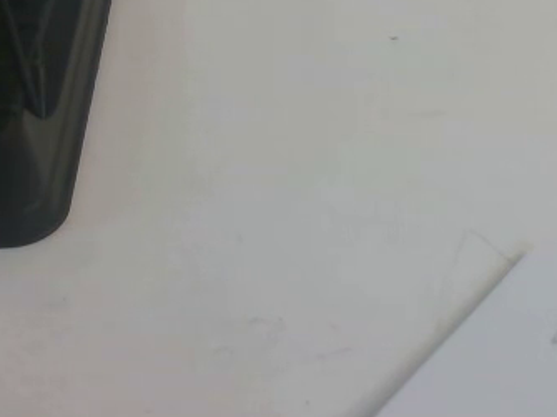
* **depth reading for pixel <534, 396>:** 26.1 cm.
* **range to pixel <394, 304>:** 29.3 cm.
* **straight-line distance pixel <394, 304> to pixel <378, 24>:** 15.9 cm.
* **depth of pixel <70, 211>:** 33.0 cm.
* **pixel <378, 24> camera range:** 41.3 cm.
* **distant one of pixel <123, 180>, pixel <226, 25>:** Pixel <226, 25>.
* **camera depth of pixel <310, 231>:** 31.9 cm.
